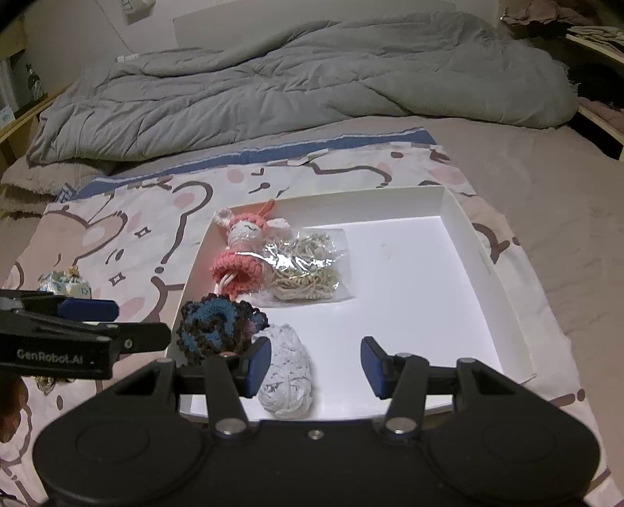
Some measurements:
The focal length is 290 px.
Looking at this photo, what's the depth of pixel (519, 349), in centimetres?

20.1 cm

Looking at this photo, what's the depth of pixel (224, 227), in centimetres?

36.1 cm

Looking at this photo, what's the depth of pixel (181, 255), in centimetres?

38.0 cm

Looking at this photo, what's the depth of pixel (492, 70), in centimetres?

61.0 cm

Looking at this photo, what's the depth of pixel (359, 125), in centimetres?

62.1 cm

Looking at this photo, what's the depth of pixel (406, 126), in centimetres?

60.4 cm

